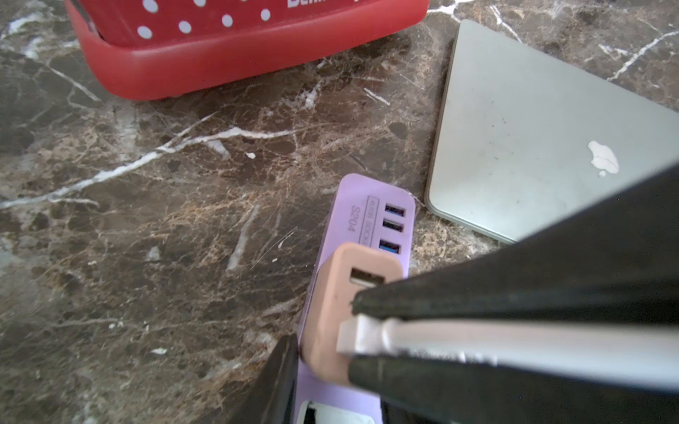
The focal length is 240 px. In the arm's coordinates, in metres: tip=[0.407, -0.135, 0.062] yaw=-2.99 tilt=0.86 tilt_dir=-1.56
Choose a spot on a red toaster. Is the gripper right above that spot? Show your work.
Red toaster: pixel (220, 48)
Where the gripper would land: (336, 346)
Gap right in the picture ≈ -0.073 m
Gap up in the picture ≈ 0.157 m
Picture right, in the arm's axes = (cos(yaw), sin(yaw)) = (cos(-2.99), sin(-2.99)) = (-0.989, -0.151)
Picture up, in the arm's axes = (-sin(yaw), cos(yaw)) = (0.151, -0.989)
Move = gap right × picture right + gap up × picture up = -0.073 × (-0.989, -0.151) + 0.157 × (0.151, -0.989) = (0.096, -0.144) m
New position = tip + move = (0.407, -0.135) + (0.096, -0.144) = (0.503, -0.279) m
Length of the move = √(0.096² + (-0.144)²) = 0.173 m
Lined up (within 0.02 m)? 0.173 ≥ 0.02, so no
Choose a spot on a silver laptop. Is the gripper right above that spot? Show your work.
Silver laptop: pixel (533, 128)
Where the gripper would land: (336, 346)
Gap right in the picture ≈ 0.181 m
Gap up in the picture ≈ 0.154 m
Picture right, in the arm's axes = (cos(yaw), sin(yaw)) = (cos(-2.99), sin(-2.99)) = (-0.989, -0.151)
Picture up, in the arm's axes = (-sin(yaw), cos(yaw)) = (0.151, -0.989)
Move = gap right × picture right + gap up × picture up = 0.181 × (-0.989, -0.151) + 0.154 × (0.151, -0.989) = (-0.156, -0.180) m
New position = tip + move = (0.407, -0.135) + (-0.156, -0.180) = (0.251, -0.315) m
Length of the move = √((-0.156)² + (-0.180)²) = 0.238 m
Lined up (within 0.02 m)? 0.238 ≥ 0.02, so no
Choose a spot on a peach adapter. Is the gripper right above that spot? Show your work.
Peach adapter: pixel (331, 294)
Where the gripper would land: (336, 346)
Gap right in the picture ≈ -0.006 m
Gap up in the picture ≈ 0.017 m
Picture right, in the arm's axes = (cos(yaw), sin(yaw)) = (cos(-2.99), sin(-2.99)) = (-0.989, -0.151)
Picture up, in the arm's axes = (-sin(yaw), cos(yaw)) = (0.151, -0.989)
Move = gap right × picture right + gap up × picture up = -0.006 × (-0.989, -0.151) + 0.017 × (0.151, -0.989) = (0.009, -0.016) m
New position = tip + move = (0.407, -0.135) + (0.009, -0.016) = (0.416, -0.151) m
Length of the move = √(0.009² + (-0.016)²) = 0.018 m
Lined up (within 0.02 m)? 0.018 < 0.02, so yes
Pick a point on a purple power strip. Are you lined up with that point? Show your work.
Purple power strip: pixel (354, 191)
Where the gripper would land: (336, 346)
Gap right in the picture ≈ 0.013 m
Gap up in the picture ≈ 0.075 m
Picture right, in the arm's axes = (cos(yaw), sin(yaw)) = (cos(-2.99), sin(-2.99)) = (-0.989, -0.151)
Picture up, in the arm's axes = (-sin(yaw), cos(yaw)) = (0.151, -0.989)
Move = gap right × picture right + gap up × picture up = 0.013 × (-0.989, -0.151) + 0.075 × (0.151, -0.989) = (-0.002, -0.076) m
New position = tip + move = (0.407, -0.135) + (-0.002, -0.076) = (0.405, -0.211) m
Length of the move = √((-0.002)² + (-0.076)²) = 0.076 m
Lined up (within 0.02 m)? 0.076 ≥ 0.02, so no
